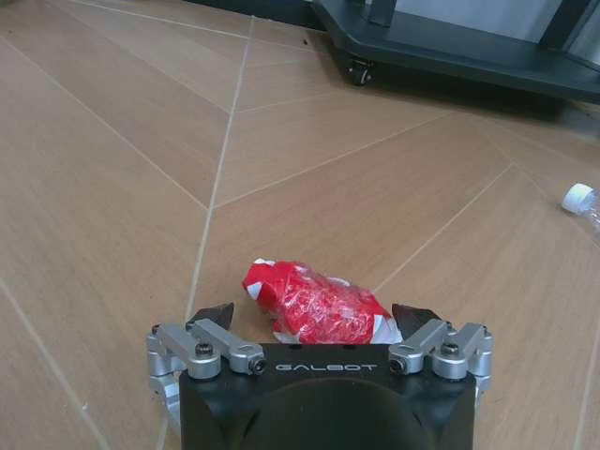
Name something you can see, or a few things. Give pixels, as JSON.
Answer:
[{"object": "crumpled red-and-white wrapper", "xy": [318, 302]}]

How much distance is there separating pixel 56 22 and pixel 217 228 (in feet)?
1.864

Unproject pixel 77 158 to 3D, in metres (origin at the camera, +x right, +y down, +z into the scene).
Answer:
(-0.201, -0.065, 0.336)

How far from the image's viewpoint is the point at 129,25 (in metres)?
0.667

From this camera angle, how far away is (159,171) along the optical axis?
34.7 centimetres

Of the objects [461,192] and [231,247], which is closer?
[231,247]

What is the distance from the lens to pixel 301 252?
30.3cm

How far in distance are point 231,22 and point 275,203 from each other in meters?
0.673

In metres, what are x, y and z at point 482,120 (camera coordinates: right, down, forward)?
(0.341, -0.198, 0.665)

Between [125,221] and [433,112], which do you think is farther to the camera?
[433,112]

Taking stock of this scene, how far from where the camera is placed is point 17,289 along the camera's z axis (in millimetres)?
225

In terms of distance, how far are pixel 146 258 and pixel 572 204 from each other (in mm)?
478

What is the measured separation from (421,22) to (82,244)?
2.913 feet

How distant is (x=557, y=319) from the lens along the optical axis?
304 mm

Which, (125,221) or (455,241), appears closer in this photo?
(125,221)

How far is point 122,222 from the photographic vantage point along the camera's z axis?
0.940 feet

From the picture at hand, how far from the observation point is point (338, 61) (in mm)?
764

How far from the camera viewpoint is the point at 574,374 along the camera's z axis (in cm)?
26.5
